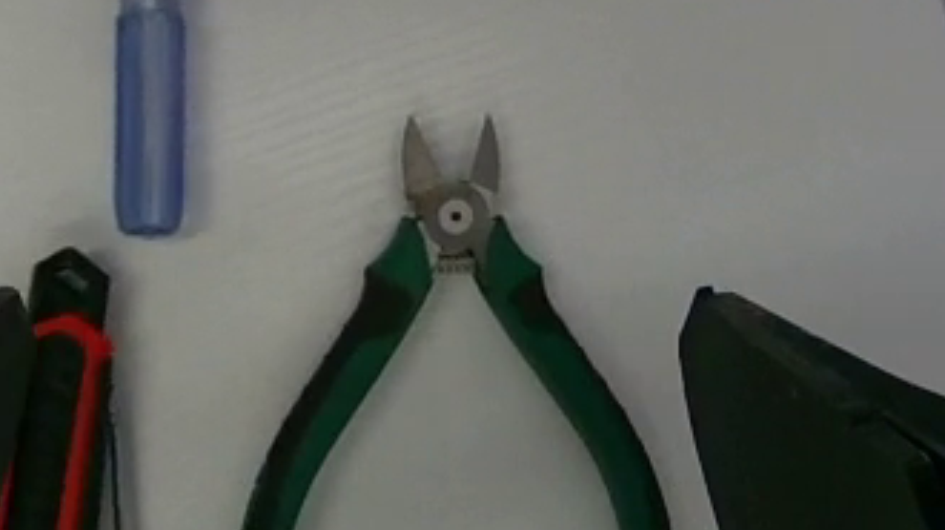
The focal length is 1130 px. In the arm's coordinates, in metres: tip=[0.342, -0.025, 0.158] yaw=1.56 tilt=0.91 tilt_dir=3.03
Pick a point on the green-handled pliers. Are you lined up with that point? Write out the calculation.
Green-handled pliers: at (451, 227)
Going straight down, the gripper lands at: (284, 266)
Gap right in the image: about 0.044 m
Gap up in the image: about 0.010 m
Image right, in the arm's axes = (cos(yaw), sin(yaw)) = (cos(1.56), sin(1.56)) = (0.011, 1.000)
Image up, in the arm's axes = (-sin(yaw), cos(yaw)) = (-1.000, 0.011)
Move = gap right * image right + gap up * image up = 0.044 * (0.011, 1.000) + 0.010 * (-1.000, 0.011) = (-0.010, 0.044) m
New position = tip + move = (0.342, -0.025) + (-0.010, 0.044) = (0.332, 0.019) m
Distance to move = sqrt((-0.010)^2 + 0.044^2) = 0.045 m
Lined up (within 0.02 m)? 0.045 >= 0.02, so no
